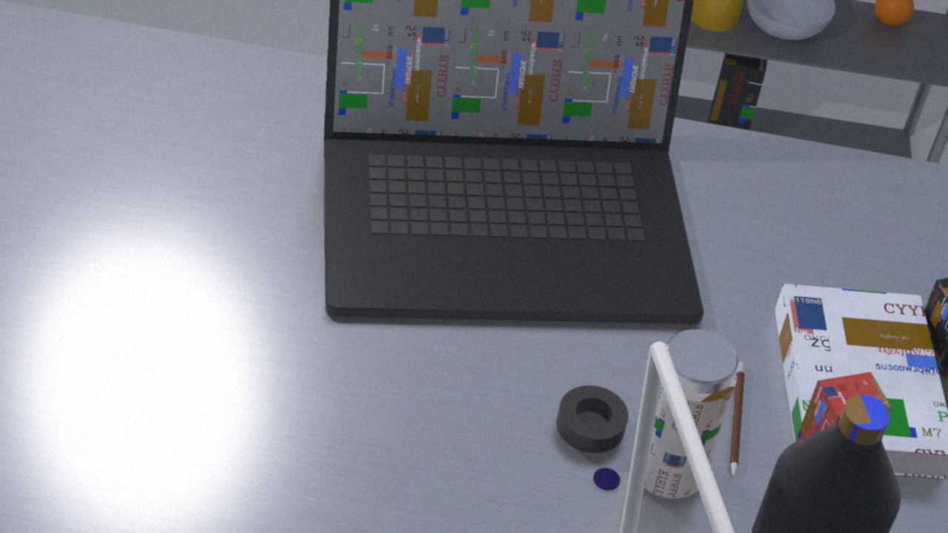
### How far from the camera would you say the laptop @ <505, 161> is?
about 1.72 m

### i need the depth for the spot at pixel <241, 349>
about 1.53 m

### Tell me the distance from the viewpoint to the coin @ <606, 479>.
about 1.46 m

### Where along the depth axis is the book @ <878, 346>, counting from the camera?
about 1.57 m

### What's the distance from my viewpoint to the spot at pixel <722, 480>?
about 1.48 m

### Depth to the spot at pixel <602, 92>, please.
about 1.72 m

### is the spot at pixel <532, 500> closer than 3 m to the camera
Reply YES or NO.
YES

